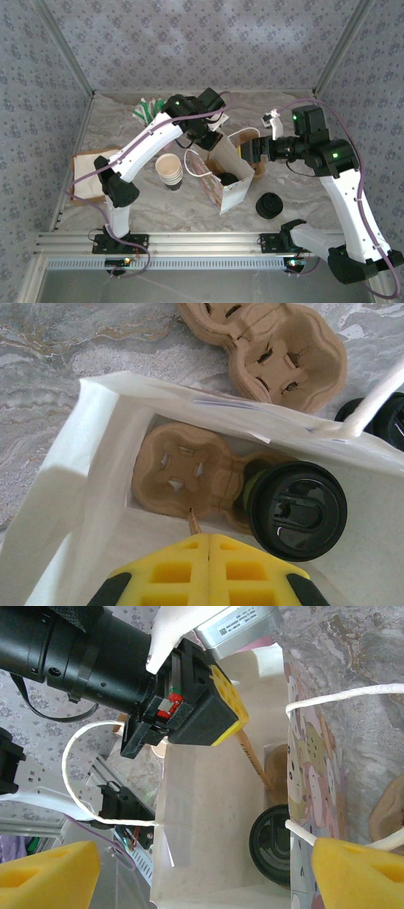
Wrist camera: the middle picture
<question>Would you mind estimating how wide the takeout coffee seen at (296, 511) is? In m, please. Answer in a sentence.</question>
<answer>The takeout coffee seen at (296, 511) is roughly 0.085 m across.</answer>
<question>Judging from the image, how far is the brown pulp carrier seen at (183, 470) from the takeout coffee seen at (296, 511)? In m, please. Reply in plain English.</question>
<answer>Straight-line distance, the brown pulp carrier seen at (183, 470) to the takeout coffee seen at (296, 511): 0.159 m.</answer>
